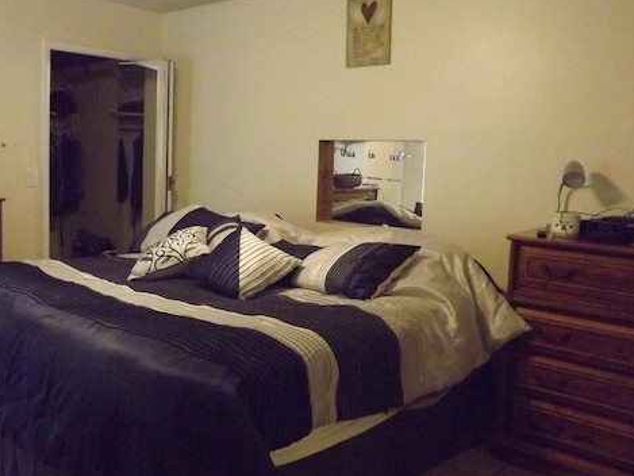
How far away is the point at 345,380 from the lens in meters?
1.98

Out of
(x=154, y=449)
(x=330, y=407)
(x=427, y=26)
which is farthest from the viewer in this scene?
(x=427, y=26)

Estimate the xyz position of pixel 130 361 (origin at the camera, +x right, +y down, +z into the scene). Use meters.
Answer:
(-0.54, 0.36, 1.71)

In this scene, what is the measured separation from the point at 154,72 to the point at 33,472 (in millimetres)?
3155

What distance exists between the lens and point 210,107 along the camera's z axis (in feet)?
14.0

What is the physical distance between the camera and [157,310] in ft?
7.27

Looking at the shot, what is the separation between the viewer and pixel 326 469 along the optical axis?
2037 millimetres

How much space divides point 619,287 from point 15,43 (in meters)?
3.65

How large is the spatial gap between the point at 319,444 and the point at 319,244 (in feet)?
4.28

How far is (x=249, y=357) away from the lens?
1769 mm

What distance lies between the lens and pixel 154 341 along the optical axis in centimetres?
183

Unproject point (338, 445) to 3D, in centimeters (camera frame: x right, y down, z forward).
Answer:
(7, 70, 207)

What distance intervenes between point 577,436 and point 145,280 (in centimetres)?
198

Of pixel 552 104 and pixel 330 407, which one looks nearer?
pixel 330 407

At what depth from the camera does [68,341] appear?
6.20 feet

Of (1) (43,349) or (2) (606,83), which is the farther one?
(2) (606,83)

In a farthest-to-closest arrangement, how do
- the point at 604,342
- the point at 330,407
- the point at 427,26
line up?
1. the point at 427,26
2. the point at 604,342
3. the point at 330,407

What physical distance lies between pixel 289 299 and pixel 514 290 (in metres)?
0.98

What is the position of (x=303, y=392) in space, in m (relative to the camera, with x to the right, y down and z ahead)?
(-0.04, 0.46, 1.82)

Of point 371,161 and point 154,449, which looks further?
point 371,161

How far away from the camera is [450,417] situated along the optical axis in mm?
2660

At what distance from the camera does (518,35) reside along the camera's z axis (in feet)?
9.54

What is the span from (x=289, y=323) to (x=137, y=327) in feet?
1.72
